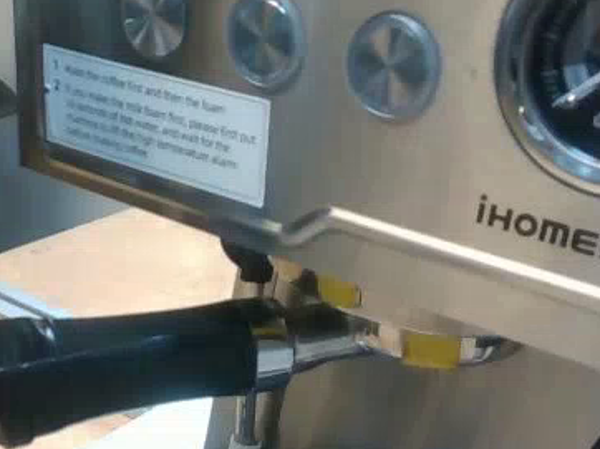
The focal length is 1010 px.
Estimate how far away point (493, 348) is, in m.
0.275
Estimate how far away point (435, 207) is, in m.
0.208
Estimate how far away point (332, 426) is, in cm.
38.3
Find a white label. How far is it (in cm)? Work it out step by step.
Position in the image: (196, 135)
Edge pixels: (142, 169), (166, 74)
Apparent size = sqrt((166 - 142)**2 + (169 - 74)**2) = 98 px
Real size ~ 2.5 cm
Depth = focal length * real size / apparent size = 1010 * 2.5 / 98 = 25.8 cm
